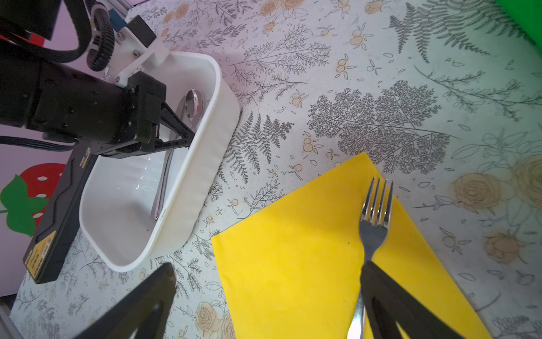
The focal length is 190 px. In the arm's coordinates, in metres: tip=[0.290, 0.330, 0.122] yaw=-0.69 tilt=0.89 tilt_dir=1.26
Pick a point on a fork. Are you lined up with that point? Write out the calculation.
Fork: at (376, 216)
Spot straight below the gripper: (310, 255)
Gap right in the picture: about 0.063 m
Gap up in the picture: about 0.031 m
Picture right, in the arm's axes = (cos(yaw), sin(yaw)) = (cos(-0.69), sin(-0.69)) = (0.771, -0.637)
Picture up, in the arm's axes = (-sin(yaw), cos(yaw)) = (0.637, 0.771)
Move = gap right * picture right + gap up * picture up = 0.063 * (0.771, -0.637) + 0.031 * (0.637, 0.771) = (0.068, -0.016) m
Goal = tip + move = (0.290, 0.330) + (0.068, -0.016) = (0.358, 0.314) m
Distance to move = sqrt(0.068^2 + (-0.016)^2) = 0.070 m
Lined up (within 0.02 m)? 0.070 >= 0.02, so no
